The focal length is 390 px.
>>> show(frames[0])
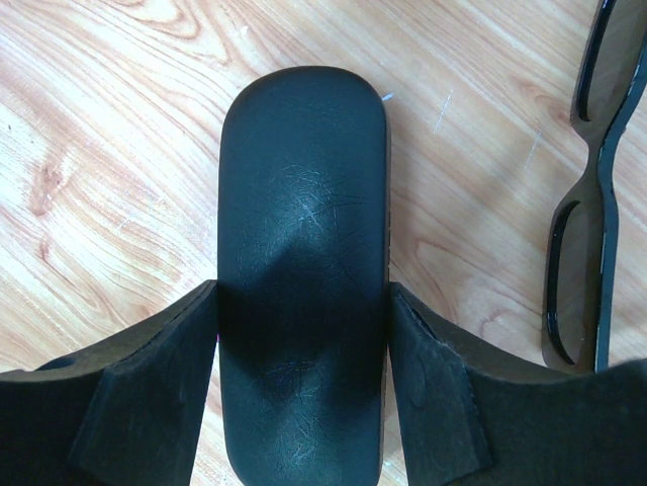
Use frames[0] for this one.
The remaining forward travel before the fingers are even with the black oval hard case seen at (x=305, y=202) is 0.6 cm.
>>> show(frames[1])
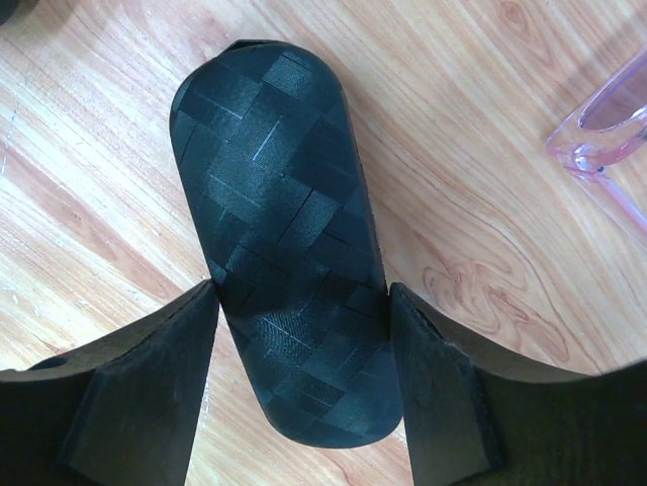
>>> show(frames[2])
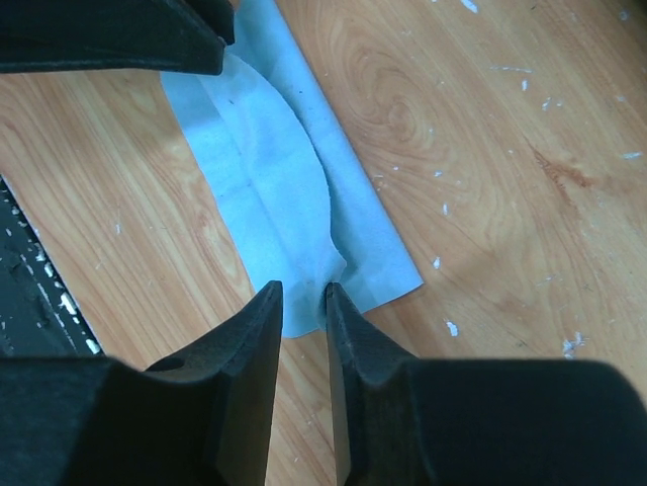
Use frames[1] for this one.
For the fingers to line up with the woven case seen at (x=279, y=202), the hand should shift 0.6 cm left.
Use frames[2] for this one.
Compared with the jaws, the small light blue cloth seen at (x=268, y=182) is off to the left.
